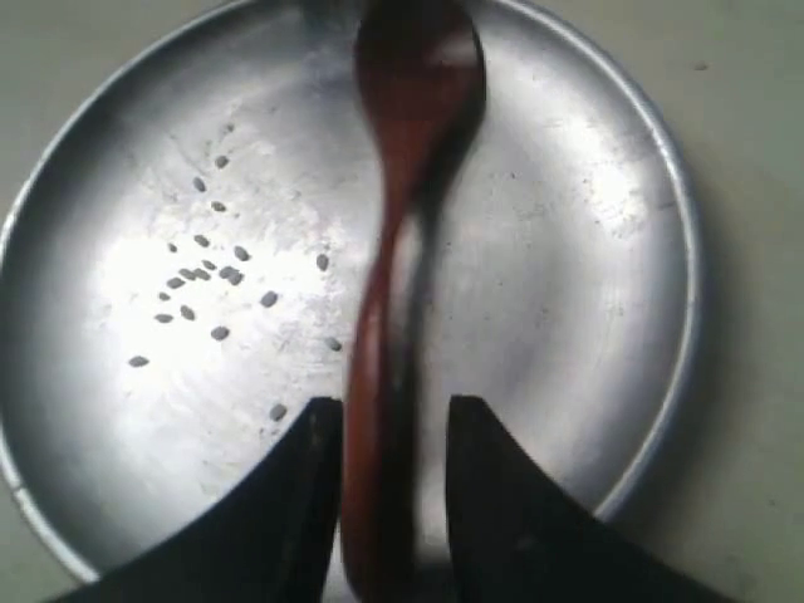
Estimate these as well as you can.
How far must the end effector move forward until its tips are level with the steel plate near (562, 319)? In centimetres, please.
Something like 5.1 centimetres.

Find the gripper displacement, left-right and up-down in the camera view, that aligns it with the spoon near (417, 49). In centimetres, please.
Adjust 0.8 centimetres to the right and 7.0 centimetres up.

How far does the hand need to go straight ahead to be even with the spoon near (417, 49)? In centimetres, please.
Still 11.8 centimetres.

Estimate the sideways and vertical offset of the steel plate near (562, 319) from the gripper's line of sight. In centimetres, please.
4.5 centimetres to the right and 0.2 centimetres up should do it.

